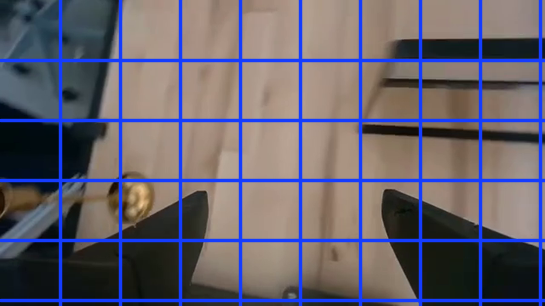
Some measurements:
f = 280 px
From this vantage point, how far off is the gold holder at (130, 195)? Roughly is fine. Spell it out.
Thirty-eight centimetres

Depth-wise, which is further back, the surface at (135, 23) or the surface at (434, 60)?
The surface at (135, 23)

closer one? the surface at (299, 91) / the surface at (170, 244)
The surface at (170, 244)

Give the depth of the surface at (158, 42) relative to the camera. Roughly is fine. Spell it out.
Forty centimetres

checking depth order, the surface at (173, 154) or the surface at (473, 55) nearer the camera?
The surface at (473, 55)

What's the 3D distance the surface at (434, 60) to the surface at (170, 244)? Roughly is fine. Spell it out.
Thirty-four centimetres

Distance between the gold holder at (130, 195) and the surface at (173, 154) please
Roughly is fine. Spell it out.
Eight centimetres

